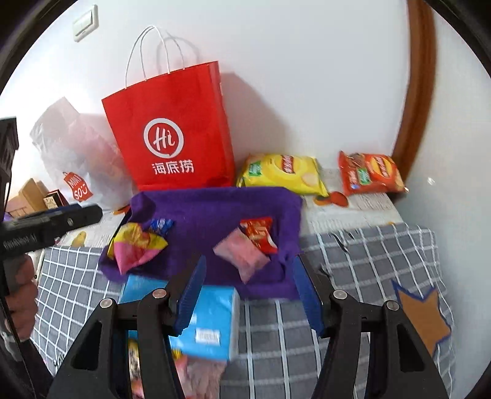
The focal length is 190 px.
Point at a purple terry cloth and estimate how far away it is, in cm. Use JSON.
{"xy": [205, 215], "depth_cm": 36.5}
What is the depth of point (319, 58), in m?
0.277
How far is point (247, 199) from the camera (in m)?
0.372
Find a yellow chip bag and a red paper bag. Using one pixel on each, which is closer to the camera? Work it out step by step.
Yellow chip bag: pixel (295, 173), depth: about 38.9 cm
Red paper bag: pixel (168, 122), depth: about 28.3 cm
Compare the depths: 28.3 < 38.9
Answer: red paper bag
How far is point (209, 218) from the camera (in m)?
0.358
